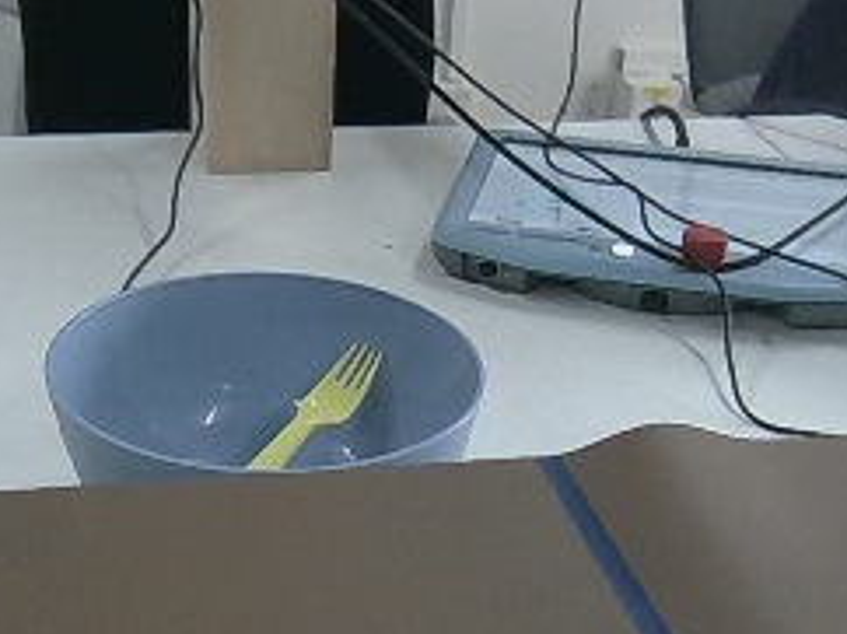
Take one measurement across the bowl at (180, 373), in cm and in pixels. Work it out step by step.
Real size ≈ 19.3 cm
Opposite edges: (47, 385), (477, 359)
Apparent size = sqrt((477 - 47)^2 + (385 - 359)^2) = 431 px
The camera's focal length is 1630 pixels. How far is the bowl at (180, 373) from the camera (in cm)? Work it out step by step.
Distance from the camera = focal length * real size / apparent size = 1630 * 19.3 / 431 = 73.0 cm
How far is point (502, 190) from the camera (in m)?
1.09
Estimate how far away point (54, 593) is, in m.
0.56
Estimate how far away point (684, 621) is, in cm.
56.6
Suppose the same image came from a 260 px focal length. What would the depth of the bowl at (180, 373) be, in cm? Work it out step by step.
Distance from the camera = focal length * real size / apparent size = 260 * 19.3 / 431 = 11.6 cm
